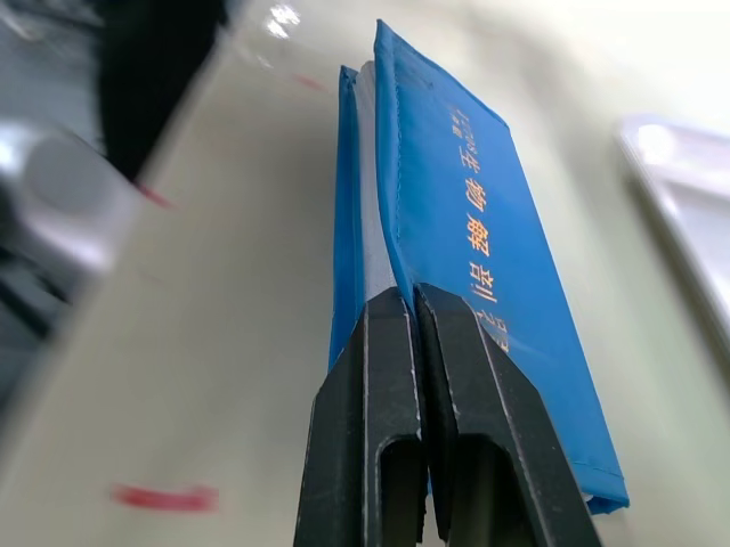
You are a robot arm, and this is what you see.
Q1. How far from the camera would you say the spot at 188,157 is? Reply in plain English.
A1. It's about 173mm away.

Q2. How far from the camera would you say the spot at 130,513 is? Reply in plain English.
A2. It's about 97mm away.

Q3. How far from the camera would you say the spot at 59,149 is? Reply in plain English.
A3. It's about 343mm away.

